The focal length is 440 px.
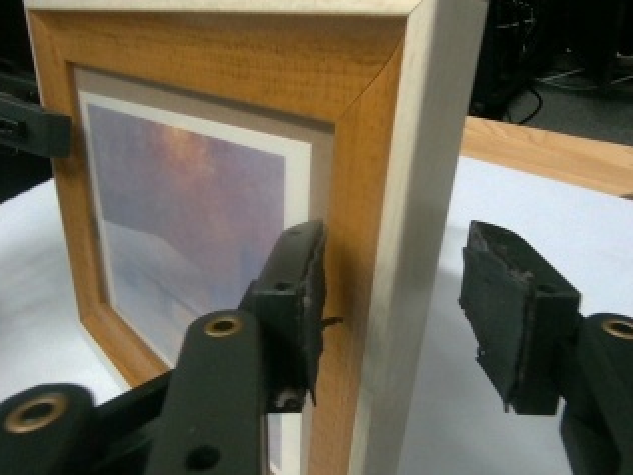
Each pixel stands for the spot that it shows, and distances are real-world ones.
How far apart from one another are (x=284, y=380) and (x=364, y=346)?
1.09 inches

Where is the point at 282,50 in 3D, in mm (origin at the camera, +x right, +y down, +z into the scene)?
(-8, -44, 102)

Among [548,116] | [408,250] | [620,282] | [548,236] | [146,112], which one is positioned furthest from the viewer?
[548,116]

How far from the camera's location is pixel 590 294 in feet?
0.76

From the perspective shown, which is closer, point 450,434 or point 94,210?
point 450,434

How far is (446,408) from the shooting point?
0.677ft

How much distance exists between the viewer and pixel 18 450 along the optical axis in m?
0.05

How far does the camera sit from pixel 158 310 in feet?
0.76

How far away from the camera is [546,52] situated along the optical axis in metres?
1.68

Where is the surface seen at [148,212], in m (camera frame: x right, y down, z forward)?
(-0.078, -0.012, 0.211)

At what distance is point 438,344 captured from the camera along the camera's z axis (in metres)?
0.23

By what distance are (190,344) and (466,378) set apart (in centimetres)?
18.6

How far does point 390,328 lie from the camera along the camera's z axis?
93mm

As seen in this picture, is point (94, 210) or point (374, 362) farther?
point (94, 210)

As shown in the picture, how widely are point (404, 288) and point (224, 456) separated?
0.180 ft

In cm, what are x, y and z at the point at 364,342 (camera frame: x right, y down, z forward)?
(1.1, 2.4, 9.8)

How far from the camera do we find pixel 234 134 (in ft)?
0.46

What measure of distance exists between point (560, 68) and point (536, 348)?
6.609ft

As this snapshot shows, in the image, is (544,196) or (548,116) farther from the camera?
(548,116)

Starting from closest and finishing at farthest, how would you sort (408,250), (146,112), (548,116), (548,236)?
(408,250), (146,112), (548,236), (548,116)

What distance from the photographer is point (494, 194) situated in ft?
1.05

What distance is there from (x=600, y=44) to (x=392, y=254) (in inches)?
68.96

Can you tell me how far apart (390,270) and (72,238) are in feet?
0.85
